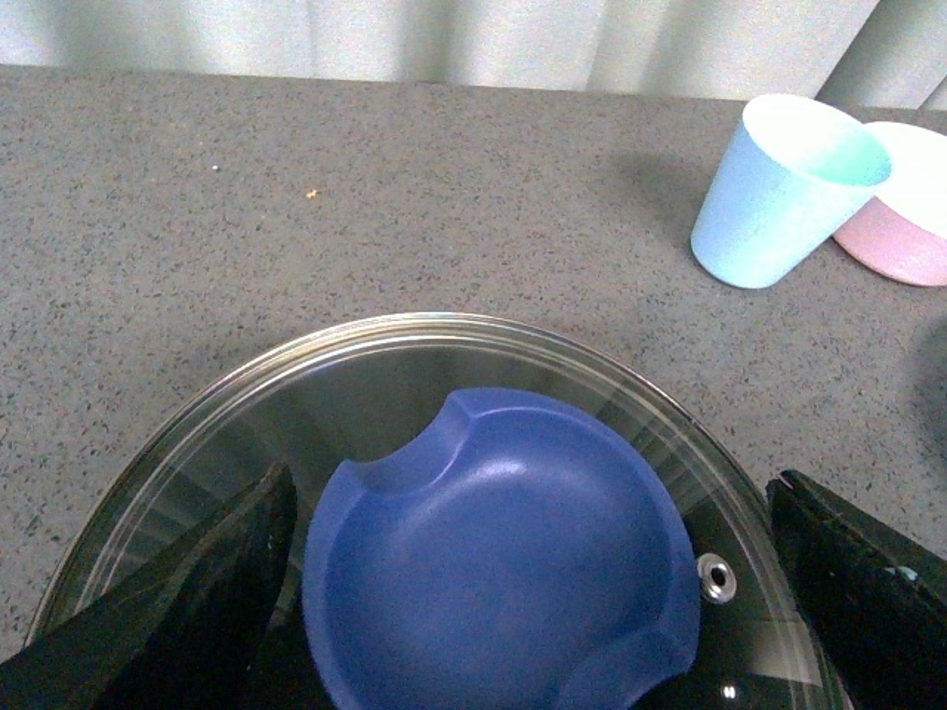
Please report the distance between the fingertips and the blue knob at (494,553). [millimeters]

13

